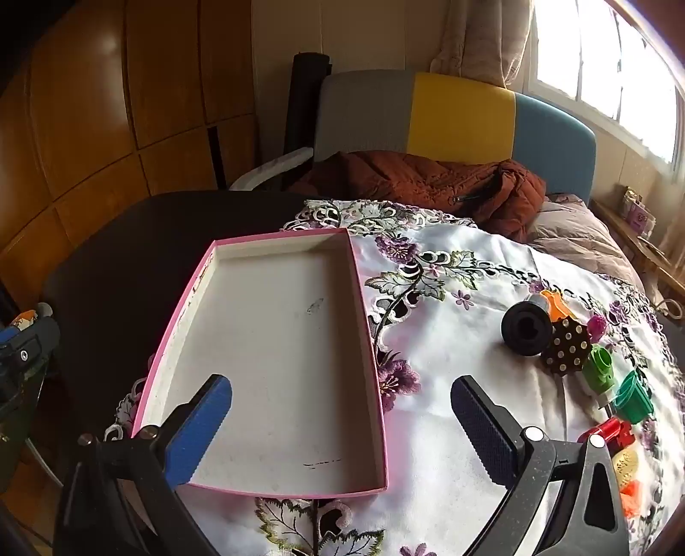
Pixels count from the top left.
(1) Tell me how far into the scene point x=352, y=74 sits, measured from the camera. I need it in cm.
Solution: Looks like 75.2 centimetres.
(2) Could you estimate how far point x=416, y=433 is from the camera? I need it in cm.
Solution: Depth: 17.4 centimetres.
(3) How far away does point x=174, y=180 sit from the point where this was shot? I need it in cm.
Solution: I'd say 85.8 centimetres.
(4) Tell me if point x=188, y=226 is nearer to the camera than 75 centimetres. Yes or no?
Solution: Yes.
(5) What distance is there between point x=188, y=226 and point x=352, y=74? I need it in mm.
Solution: Straight line: 870 millimetres.
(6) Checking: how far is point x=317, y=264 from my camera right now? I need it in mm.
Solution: I'd say 324 millimetres.
